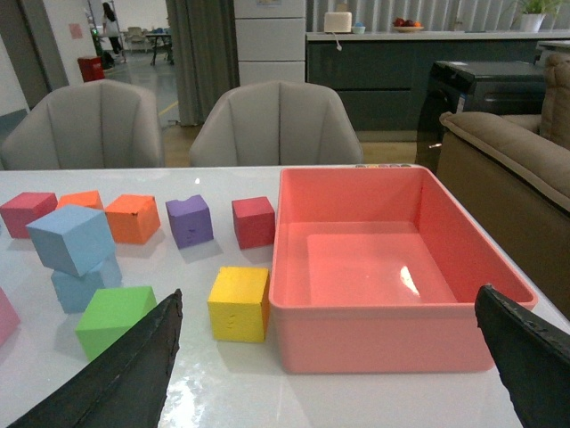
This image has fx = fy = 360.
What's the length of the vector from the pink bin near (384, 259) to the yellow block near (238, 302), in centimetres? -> Around 26.1 cm.
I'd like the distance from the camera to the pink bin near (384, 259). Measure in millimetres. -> Around 542 mm.
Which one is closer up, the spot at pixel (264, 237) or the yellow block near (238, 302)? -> The yellow block near (238, 302) is closer.
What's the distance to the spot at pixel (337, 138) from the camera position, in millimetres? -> The spot at pixel (337, 138) sits about 994 mm away.
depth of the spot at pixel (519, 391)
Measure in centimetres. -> About 8.3 cm from the camera.
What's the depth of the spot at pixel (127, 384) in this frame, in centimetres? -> 7.2 cm from the camera.
